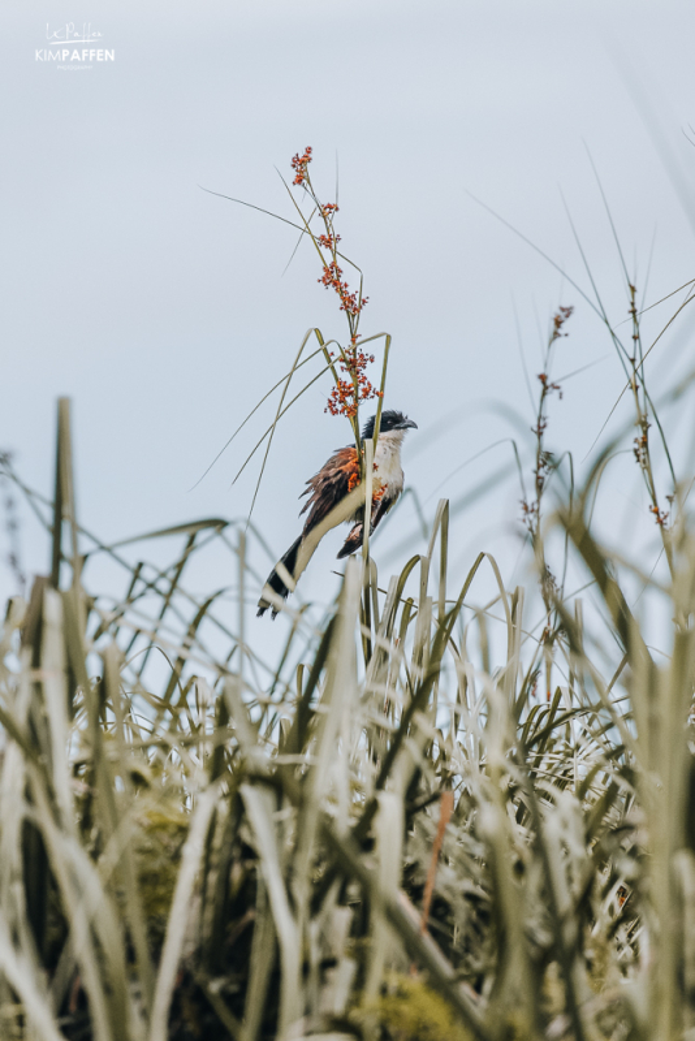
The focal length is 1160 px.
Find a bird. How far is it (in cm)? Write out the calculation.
Pixel: (337, 495)
Opposite edges: (257, 614), (405, 417)
Apparent size = √((405 - 257)² + (614 - 417)²) = 246 px
Actual size ≈ 38.0 cm
Distance = focal length × actual size / apparent size = 1160 × 38.0 / 246 = 179.2 cm
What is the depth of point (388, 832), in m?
0.707
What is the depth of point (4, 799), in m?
0.718
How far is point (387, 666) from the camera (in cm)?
84.3
